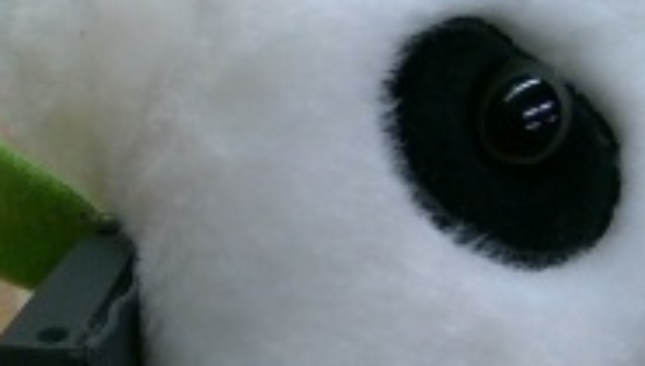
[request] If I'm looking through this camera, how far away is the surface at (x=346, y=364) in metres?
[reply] 0.083 m.
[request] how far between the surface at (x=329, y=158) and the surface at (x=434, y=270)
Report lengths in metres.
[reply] 0.017 m.
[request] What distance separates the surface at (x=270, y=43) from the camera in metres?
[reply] 0.085 m.
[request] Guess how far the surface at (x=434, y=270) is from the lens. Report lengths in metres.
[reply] 0.083 m.
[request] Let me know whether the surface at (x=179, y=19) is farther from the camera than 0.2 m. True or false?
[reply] False.
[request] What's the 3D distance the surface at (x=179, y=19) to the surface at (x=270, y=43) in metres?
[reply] 0.014 m.
